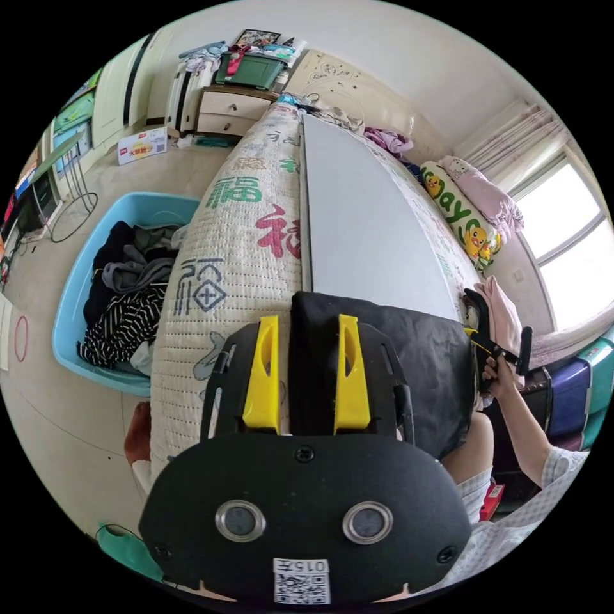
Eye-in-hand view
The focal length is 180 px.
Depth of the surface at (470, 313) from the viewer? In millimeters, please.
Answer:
Approx. 509 millimetres
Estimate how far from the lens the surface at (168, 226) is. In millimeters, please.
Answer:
Approx. 466 millimetres
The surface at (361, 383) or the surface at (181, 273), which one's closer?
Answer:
The surface at (361, 383)
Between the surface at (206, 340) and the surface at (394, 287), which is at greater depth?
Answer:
The surface at (394, 287)
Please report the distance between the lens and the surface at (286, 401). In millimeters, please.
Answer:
Approx. 159 millimetres
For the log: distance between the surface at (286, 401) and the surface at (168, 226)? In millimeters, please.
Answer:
Approx. 678 millimetres
